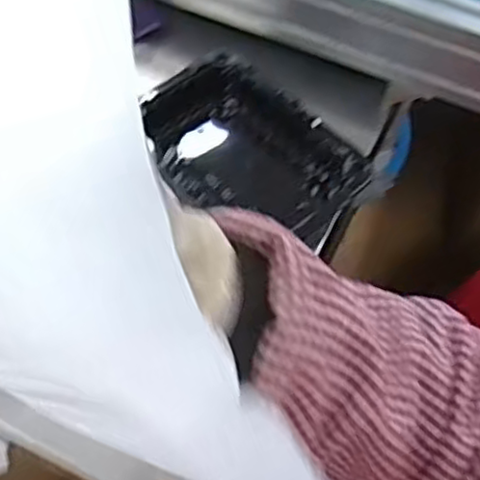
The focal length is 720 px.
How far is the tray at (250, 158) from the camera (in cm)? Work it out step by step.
Edge pixels: (152, 92), (345, 227)
Actual size ≈ 19.3 cm
Size in pixels = √((345 - 152)² + (227 - 92)²) = 236 px
Depth = focal length · actual size / size in pixels = 720 · 19.3 / 236 = 58.9 cm
